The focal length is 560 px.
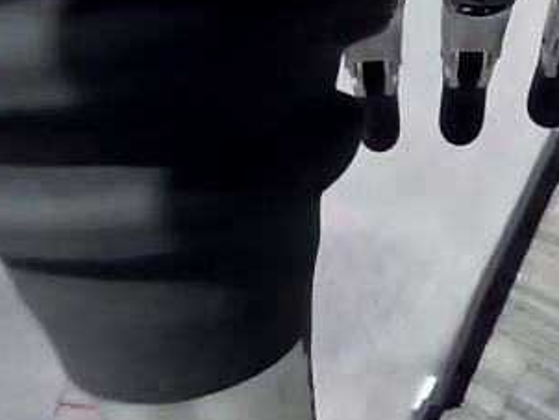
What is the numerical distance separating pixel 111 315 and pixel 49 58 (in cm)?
2.4

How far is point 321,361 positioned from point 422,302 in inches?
5.03

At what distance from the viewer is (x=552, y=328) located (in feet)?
1.862

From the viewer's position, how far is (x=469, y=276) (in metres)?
0.558

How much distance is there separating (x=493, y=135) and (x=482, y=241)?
0.112 m

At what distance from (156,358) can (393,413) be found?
1.790ft

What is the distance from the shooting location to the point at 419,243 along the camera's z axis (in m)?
0.490

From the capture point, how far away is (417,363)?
0.551m

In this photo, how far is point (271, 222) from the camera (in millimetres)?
56

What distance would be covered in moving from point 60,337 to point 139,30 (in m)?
0.033

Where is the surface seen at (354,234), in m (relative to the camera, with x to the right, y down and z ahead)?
(0.059, 0.018, 0.437)

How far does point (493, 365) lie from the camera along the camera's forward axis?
60.0 centimetres

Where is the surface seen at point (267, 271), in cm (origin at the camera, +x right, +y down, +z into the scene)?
(-0.1, 0.6, 5.8)

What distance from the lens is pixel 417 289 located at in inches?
20.07

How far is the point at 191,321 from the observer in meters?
0.057

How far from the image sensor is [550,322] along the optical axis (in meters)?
0.571

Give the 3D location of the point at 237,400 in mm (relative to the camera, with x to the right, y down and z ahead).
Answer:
(-4, 21, 61)
